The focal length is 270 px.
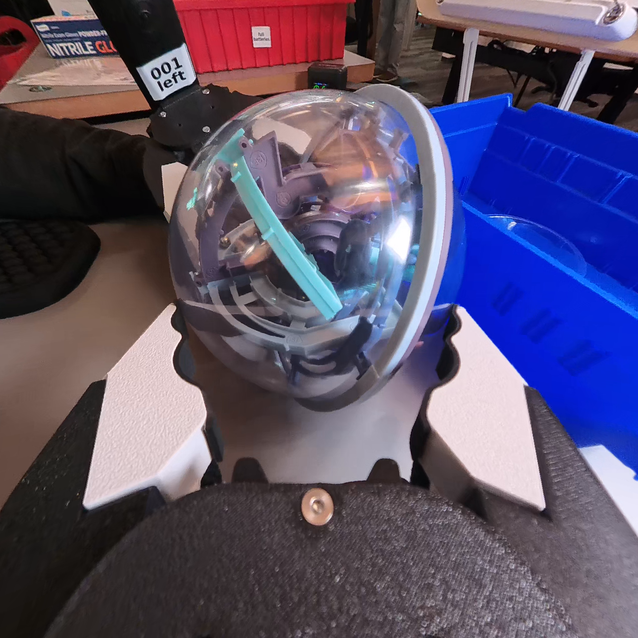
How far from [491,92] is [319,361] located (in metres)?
4.133

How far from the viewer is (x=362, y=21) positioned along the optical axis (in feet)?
8.386

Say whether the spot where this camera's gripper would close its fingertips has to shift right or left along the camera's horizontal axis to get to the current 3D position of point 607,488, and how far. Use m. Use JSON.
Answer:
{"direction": "right", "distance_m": 0.173}

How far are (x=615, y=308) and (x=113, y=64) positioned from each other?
3.181 ft

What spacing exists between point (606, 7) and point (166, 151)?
0.380m

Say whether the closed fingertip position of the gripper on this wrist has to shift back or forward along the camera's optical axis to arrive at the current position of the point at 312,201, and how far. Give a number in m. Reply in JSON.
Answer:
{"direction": "back", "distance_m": 0.048}

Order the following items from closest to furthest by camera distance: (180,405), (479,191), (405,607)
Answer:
1. (405,607)
2. (180,405)
3. (479,191)

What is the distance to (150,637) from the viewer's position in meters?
0.036

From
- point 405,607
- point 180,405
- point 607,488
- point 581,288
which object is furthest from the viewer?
point 607,488

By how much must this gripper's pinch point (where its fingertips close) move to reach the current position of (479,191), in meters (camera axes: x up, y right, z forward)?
(0.151, 0.208, 0.195)

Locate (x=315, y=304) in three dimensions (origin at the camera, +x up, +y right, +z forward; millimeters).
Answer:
(5, -1, 97)

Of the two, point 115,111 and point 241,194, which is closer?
point 241,194

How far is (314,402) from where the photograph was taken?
121 millimetres

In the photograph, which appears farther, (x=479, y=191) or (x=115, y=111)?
(x=115, y=111)

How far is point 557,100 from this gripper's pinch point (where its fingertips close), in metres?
1.850

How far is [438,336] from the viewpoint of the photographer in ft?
0.732

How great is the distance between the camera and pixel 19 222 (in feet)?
0.955

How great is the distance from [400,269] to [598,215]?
0.301 meters

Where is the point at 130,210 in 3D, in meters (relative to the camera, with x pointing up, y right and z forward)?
(0.130, -0.226, 0.321)

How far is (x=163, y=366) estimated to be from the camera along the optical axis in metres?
0.086

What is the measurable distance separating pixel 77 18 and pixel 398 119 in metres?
1.011

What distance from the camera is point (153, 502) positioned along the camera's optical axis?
54mm

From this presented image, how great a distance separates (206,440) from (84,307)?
0.841 ft

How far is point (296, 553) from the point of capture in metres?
0.044

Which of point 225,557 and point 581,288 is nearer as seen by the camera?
point 225,557

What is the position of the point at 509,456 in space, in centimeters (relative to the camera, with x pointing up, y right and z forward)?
(-3.2, 4.4, 6.2)

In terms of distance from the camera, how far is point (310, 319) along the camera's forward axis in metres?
0.103
